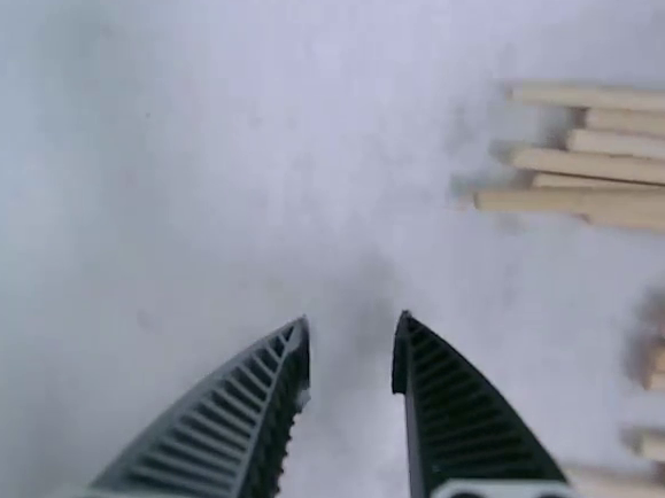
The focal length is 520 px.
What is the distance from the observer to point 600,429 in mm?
144

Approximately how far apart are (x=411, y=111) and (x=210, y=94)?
6.5 cm

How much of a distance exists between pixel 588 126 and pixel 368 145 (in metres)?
0.061

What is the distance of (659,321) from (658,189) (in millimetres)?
36

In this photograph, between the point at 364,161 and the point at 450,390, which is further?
the point at 364,161

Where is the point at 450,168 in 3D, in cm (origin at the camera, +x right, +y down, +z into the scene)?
(3.5, -2.4, 15.2)

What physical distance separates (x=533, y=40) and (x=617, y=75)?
0.024m

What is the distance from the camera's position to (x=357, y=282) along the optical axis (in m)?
0.159

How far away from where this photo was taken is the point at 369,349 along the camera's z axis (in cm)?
15.9

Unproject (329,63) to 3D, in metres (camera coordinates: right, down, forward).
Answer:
(-0.001, -0.057, 0.159)

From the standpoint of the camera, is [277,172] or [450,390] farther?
[277,172]

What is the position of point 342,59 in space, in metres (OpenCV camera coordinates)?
(0.003, -0.058, 0.158)

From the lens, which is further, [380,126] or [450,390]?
[380,126]

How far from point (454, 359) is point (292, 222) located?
72 mm

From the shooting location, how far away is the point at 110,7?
0.568 feet

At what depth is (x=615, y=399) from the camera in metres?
0.143

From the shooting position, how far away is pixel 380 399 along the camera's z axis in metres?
0.158

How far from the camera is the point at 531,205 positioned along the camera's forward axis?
139mm

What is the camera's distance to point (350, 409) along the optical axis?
160 mm

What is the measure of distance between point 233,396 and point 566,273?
9.7 centimetres

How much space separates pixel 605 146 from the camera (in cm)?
13.6
